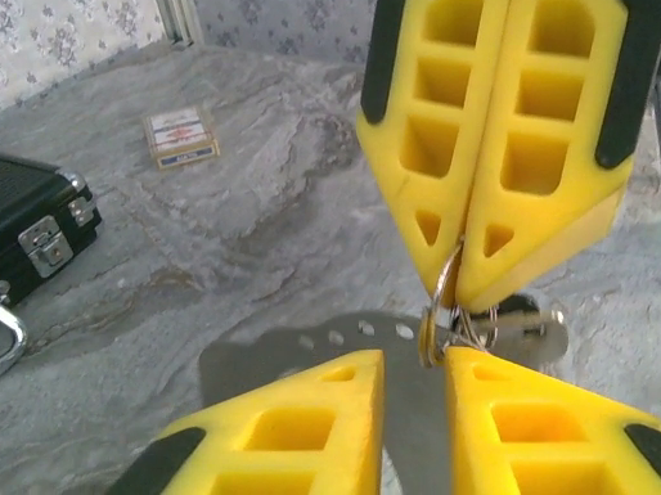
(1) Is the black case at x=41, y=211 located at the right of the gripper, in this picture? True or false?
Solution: False
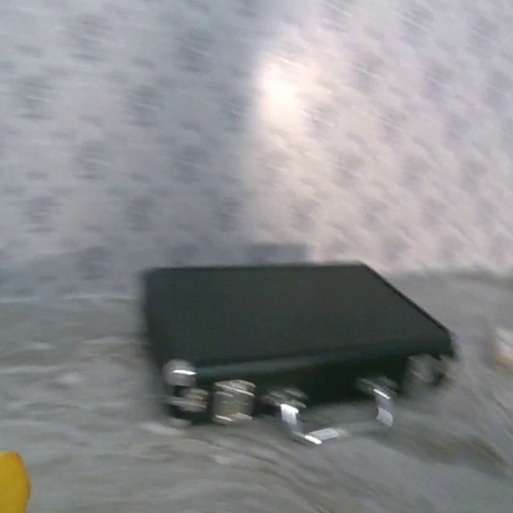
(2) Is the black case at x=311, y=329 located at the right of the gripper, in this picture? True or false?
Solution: True
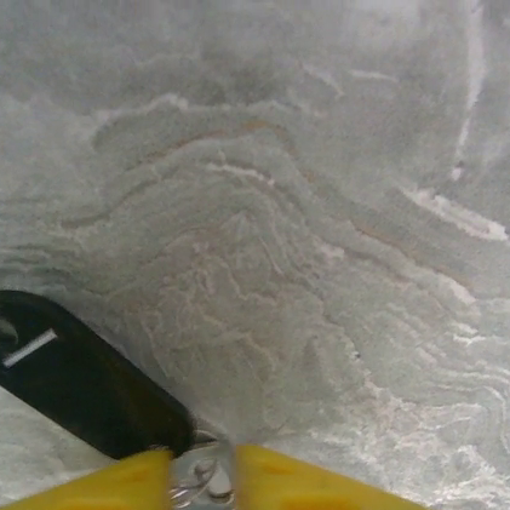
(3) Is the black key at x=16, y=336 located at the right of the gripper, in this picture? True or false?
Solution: False
